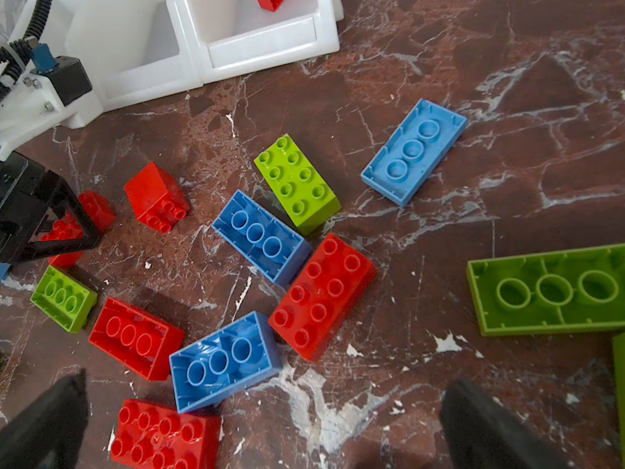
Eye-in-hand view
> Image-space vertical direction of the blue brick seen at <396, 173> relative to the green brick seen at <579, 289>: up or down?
up
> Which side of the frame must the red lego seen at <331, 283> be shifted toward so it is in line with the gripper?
left
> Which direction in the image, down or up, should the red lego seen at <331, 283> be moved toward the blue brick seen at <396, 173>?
up
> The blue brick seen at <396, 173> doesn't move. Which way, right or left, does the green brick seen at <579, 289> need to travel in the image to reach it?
left
